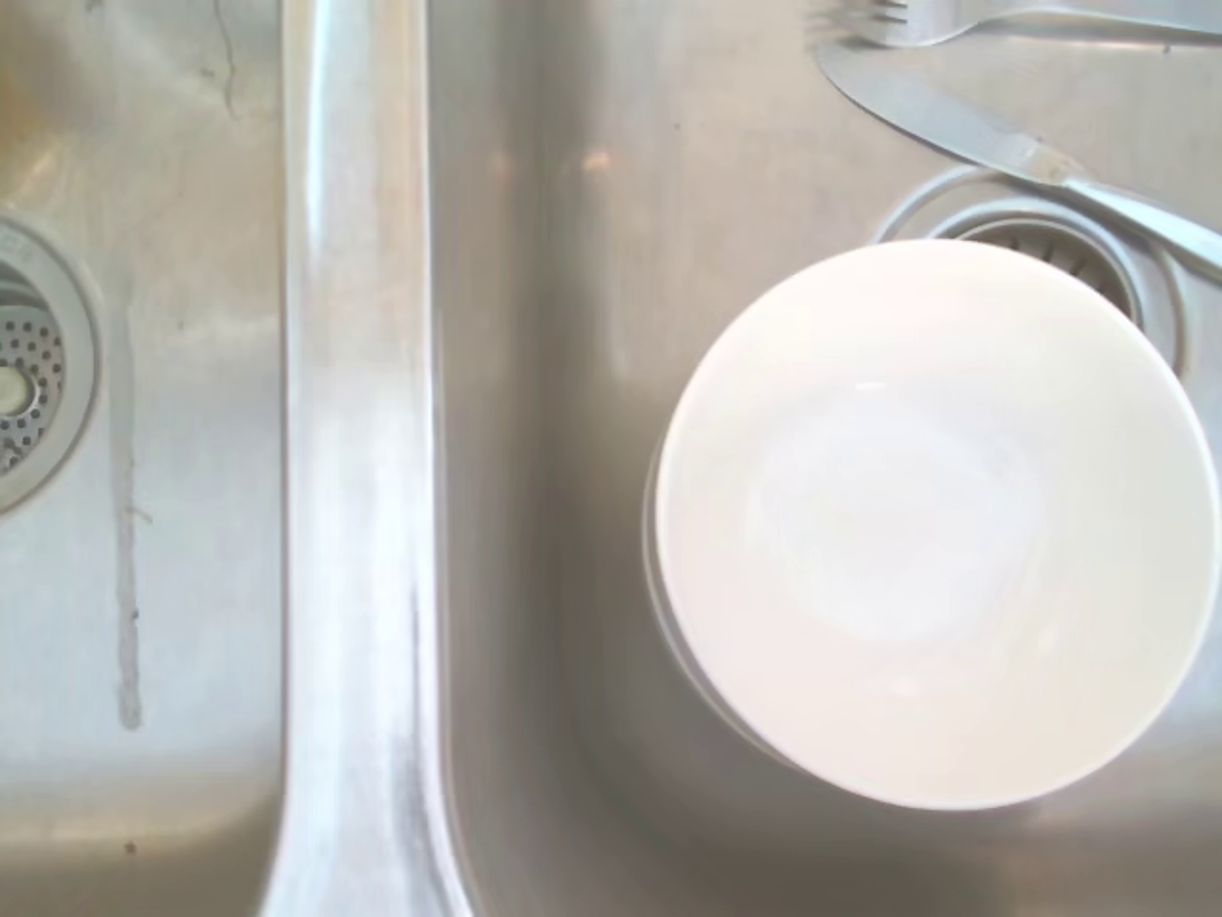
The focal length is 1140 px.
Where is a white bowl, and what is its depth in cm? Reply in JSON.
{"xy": [936, 526], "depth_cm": 35.2}
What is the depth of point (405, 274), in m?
0.231
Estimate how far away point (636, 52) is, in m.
0.455
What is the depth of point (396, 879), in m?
0.223
